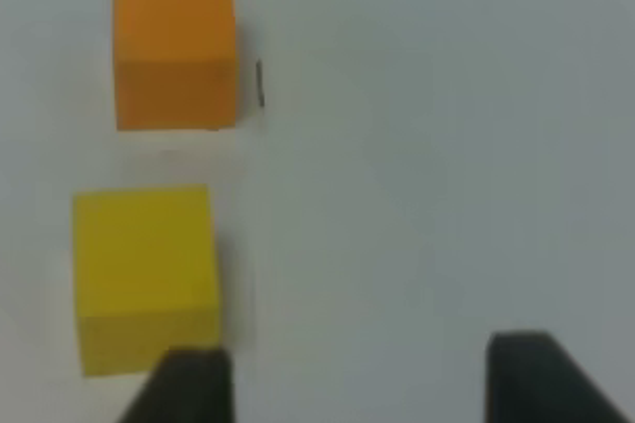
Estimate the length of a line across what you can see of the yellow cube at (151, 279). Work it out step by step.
Real size ≈ 3.9 cm
Edge pixels: (73, 285), (216, 275)
Apparent size = √((216 - 73)² + (285 - 275)²) = 143 px
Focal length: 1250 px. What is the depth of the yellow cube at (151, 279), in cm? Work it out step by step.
Distance = focal length · real size / apparent size = 1250 · 3.9 / 143 = 34.1 cm
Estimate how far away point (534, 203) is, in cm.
41.4
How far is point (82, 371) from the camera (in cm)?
36.4
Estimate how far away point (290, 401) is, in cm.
36.4
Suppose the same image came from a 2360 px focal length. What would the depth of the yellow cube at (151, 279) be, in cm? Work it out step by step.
Distance = focal length · real size / apparent size = 2360 · 3.9 / 143 = 64.4 cm
